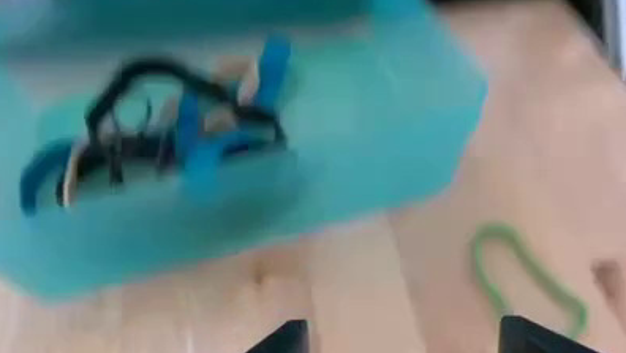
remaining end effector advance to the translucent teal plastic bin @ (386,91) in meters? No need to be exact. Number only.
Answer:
0.26
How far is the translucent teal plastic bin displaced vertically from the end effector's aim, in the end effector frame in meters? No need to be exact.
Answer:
up by 0.04
